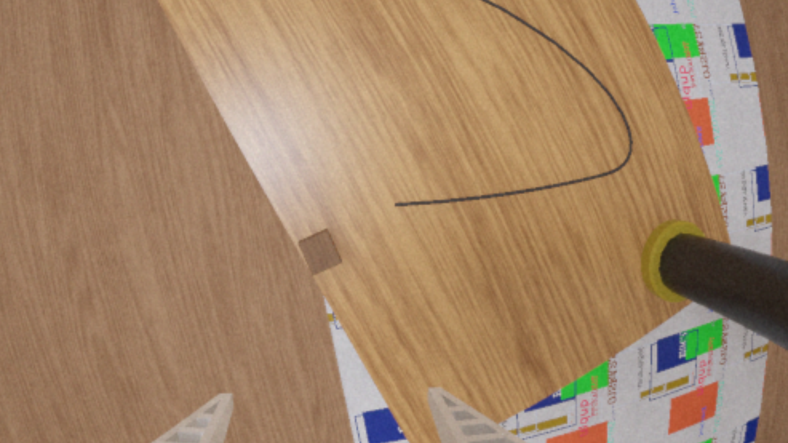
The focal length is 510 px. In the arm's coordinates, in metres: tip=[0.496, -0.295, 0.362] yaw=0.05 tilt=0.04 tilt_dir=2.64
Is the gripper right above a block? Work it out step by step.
Block: pixel (320, 251)
Spot straight below the gripper: (337, 253)
Gap right in the image ≈ -0.015 m
Gap up in the image ≈ 0.002 m
Image right, in the arm's axes = (cos(yaw), sin(yaw)) = (cos(0.05), sin(0.05)) = (0.999, 0.050)
Image up, in the arm's axes = (-sin(yaw), cos(yaw)) = (-0.050, 0.999)
Move = gap right × image right + gap up × image up = -0.015 × (0.999, 0.050) + 0.002 × (-0.050, 0.999) = (-0.015, 0.001) m
Target = tip + move = (0.496, -0.295) + (-0.015, 0.001) = (0.481, -0.294) m
Length of the move = √((-0.015)² + 0.001²) = 0.015 m
Lined up (within 0.02 m)? 0.015 < 0.02, so yes
